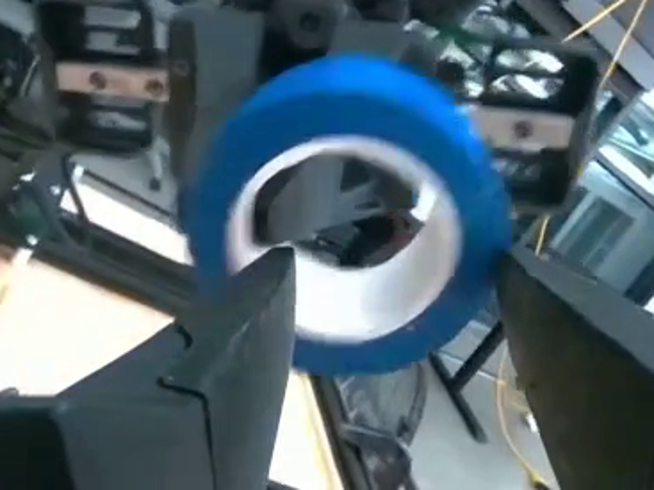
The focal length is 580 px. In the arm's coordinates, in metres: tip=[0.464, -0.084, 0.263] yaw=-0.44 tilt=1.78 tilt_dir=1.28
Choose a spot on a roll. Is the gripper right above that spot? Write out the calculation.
Roll: pixel (341, 207)
Spot straight below the gripper: (409, 269)
Error right in the picture ≈ -0.014 m
Error up in the picture ≈ 0.040 m
Picture right, in the arm's axes = (cos(yaw), sin(yaw)) = (cos(-0.44), sin(-0.44)) = (0.905, -0.426)
Picture up, in the arm's axes = (-sin(yaw), cos(yaw)) = (0.426, 0.905)
Move = error right × picture right + error up × picture up = -0.014 × (0.905, -0.426) + 0.040 × (0.426, 0.905) = (0.004, 0.042) m
Goal = tip + move = (0.464, -0.084) + (0.004, 0.042) = (0.468, -0.042) m
Distance to move = √(0.004² + 0.042²) = 0.042 m
Lined up (within 0.02 m)? 0.042 ≥ 0.02, so no
